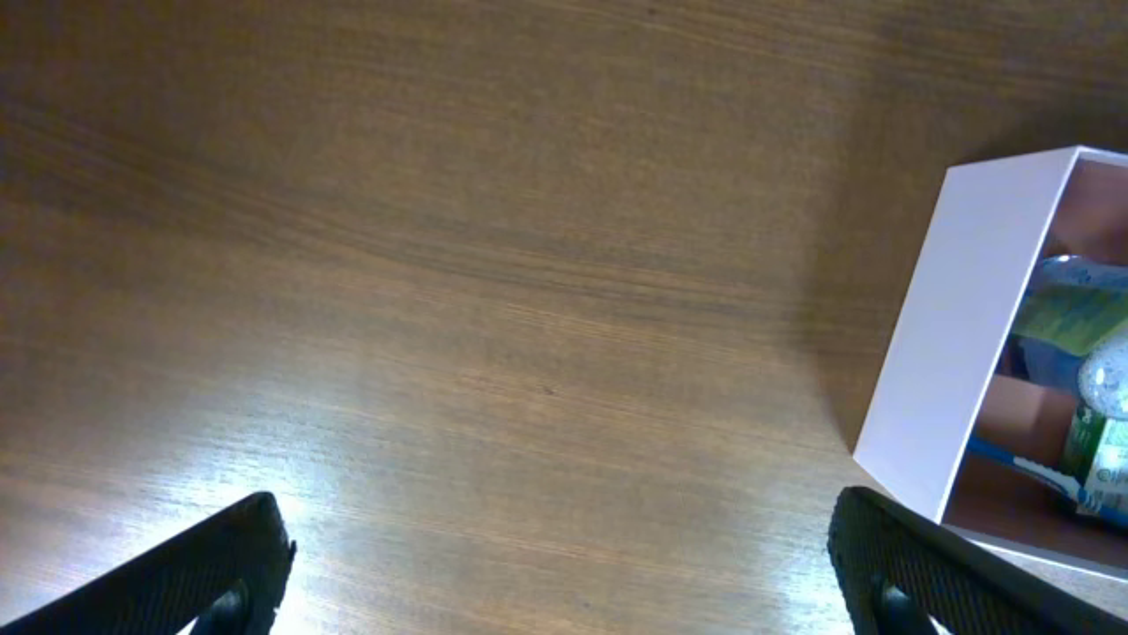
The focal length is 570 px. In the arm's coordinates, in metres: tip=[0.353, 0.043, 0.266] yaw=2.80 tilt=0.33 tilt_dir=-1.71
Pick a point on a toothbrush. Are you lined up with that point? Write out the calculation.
Toothbrush: pixel (1076, 496)
Where the gripper would land: (595, 316)
Gap right in the picture ≈ 0.294 m
Gap up in the picture ≈ -0.102 m
Picture right, in the arm's axes = (cos(yaw), sin(yaw)) = (cos(2.80), sin(2.80)) = (-0.942, 0.335)
Picture up, in the arm's axes = (-sin(yaw), cos(yaw)) = (-0.335, -0.942)
Move = gap right × picture right + gap up × picture up = 0.294 × (-0.942, 0.335) + (-0.102) × (-0.335, -0.942) = (-0.243, 0.195) m
Goal = tip + move = (0.353, 0.043) + (-0.243, 0.195) = (0.110, 0.238) m
Distance to move = √((-0.243)² + 0.195²) = 0.312 m
Lined up (within 0.02 m)? 0.312 ≥ 0.02, so no
